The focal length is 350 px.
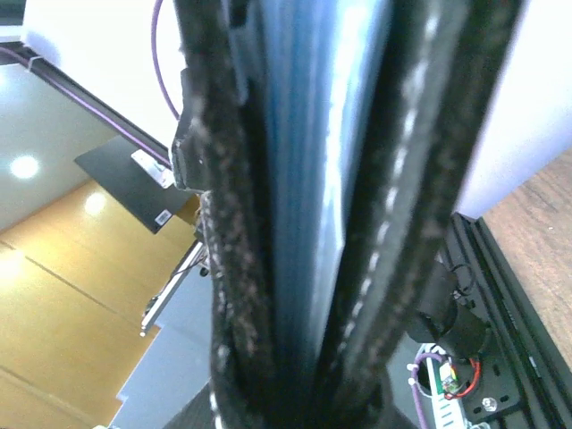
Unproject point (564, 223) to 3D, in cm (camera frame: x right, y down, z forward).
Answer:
(37.5, 1.3, 46.1)

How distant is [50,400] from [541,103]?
3.578 meters

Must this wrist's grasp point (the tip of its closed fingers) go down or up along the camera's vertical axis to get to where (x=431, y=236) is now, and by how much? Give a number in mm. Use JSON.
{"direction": "up", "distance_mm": 31}

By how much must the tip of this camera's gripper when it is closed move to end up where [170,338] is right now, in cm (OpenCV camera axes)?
(-111.9, 118.0, 330.5)

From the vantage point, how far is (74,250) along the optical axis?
3.539m

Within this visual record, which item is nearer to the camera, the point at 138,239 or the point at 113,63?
the point at 113,63

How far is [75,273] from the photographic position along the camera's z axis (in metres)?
3.411

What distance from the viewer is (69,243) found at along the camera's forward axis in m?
3.560

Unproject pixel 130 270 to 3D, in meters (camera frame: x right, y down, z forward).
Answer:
(-1.614, 0.589, 3.654)

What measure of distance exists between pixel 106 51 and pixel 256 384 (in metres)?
0.803

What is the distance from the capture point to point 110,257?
363.9cm

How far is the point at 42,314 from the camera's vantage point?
3.083 m

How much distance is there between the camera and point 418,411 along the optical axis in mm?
465

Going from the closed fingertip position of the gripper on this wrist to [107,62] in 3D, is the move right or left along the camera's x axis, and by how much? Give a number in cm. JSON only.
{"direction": "left", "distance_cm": 36.1}

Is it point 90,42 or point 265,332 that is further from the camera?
point 90,42

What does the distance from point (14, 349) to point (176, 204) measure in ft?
9.838

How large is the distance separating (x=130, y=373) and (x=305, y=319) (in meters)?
3.618

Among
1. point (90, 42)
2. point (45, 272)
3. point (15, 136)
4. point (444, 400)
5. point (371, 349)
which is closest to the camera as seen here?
point (371, 349)

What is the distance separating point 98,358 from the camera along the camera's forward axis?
306.7 cm

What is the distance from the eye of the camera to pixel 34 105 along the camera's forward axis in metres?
2.920

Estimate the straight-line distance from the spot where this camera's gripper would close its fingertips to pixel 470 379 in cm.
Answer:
44.2

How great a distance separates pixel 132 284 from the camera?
3.578m

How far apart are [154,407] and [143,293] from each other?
3.581ft

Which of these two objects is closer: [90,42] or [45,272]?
[90,42]

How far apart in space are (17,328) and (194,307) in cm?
152.0

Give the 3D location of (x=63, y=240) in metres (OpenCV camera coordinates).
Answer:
(-2.277, 0.272, 3.555)

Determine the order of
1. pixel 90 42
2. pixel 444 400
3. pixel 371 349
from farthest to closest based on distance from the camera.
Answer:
pixel 90 42 → pixel 444 400 → pixel 371 349
